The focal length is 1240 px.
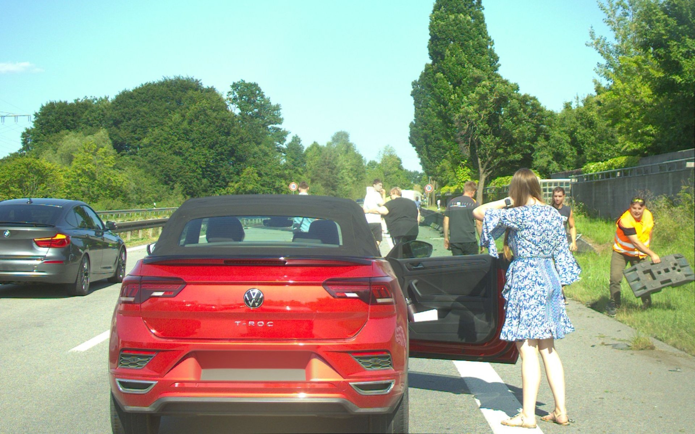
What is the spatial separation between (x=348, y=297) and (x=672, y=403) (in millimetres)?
3545

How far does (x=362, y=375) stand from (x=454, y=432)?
1436mm

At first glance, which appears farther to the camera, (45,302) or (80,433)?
(45,302)

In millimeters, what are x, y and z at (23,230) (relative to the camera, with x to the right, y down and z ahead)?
(-4562, 251, 17594)

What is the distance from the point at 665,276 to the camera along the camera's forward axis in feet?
51.4

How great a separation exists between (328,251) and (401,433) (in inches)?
44.9

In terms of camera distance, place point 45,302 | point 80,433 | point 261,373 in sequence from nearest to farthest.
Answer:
point 261,373
point 80,433
point 45,302

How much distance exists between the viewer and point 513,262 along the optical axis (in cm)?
824

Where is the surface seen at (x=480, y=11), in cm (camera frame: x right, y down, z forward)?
(705, -1040, 6464)

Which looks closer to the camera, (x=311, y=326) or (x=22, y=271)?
(x=311, y=326)

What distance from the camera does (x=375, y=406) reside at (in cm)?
689

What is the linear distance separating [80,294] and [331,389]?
12.8 meters

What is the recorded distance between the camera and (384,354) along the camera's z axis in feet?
22.5

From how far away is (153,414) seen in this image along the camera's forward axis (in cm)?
696

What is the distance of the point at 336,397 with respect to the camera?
683 centimetres

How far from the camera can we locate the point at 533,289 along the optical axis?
318 inches

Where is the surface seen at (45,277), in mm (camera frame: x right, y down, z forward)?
(-4329, 933, 17932)

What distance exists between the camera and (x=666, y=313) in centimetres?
1525

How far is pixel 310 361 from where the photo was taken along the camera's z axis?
6810mm

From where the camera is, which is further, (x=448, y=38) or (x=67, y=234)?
(x=448, y=38)

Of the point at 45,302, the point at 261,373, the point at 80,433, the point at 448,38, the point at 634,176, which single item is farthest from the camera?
the point at 448,38

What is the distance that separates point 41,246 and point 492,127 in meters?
37.5

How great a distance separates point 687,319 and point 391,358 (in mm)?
8393
